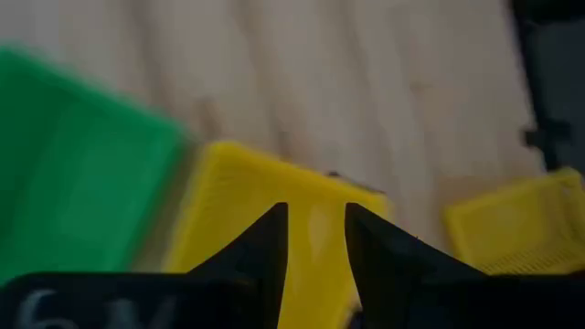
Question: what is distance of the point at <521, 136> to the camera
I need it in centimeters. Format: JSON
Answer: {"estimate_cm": 39.1}

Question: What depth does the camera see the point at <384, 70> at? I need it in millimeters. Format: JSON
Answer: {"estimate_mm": 383}

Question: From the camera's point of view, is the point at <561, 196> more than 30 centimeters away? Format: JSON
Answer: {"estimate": true}

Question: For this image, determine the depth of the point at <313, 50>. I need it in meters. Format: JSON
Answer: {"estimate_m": 0.380}

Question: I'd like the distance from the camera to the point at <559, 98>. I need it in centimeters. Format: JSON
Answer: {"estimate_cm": 39.0}

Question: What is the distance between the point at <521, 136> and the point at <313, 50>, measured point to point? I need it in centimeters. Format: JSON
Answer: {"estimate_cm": 30.0}

